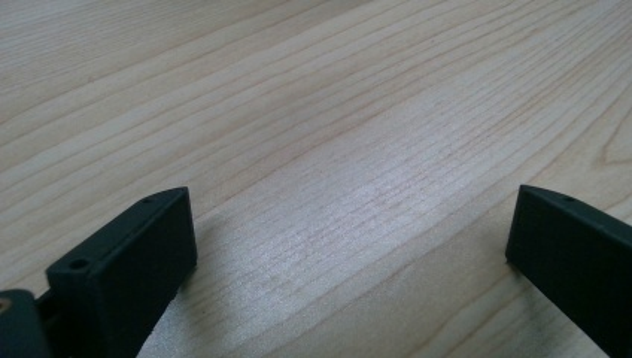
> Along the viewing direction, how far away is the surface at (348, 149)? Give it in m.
Around 0.133m.
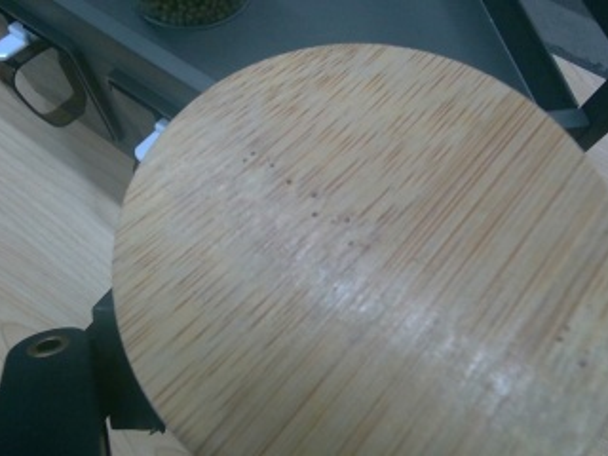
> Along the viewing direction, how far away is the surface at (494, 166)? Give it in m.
Around 0.070m.
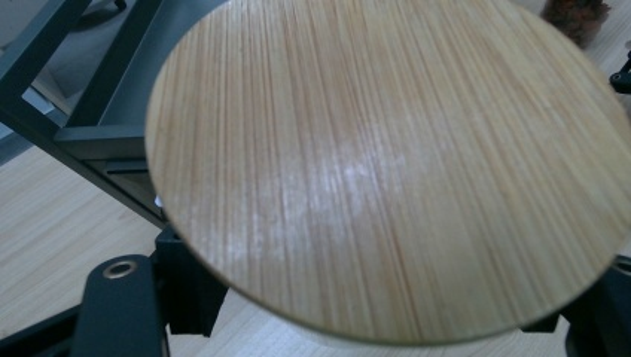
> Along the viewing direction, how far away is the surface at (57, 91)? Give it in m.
Around 1.418m.
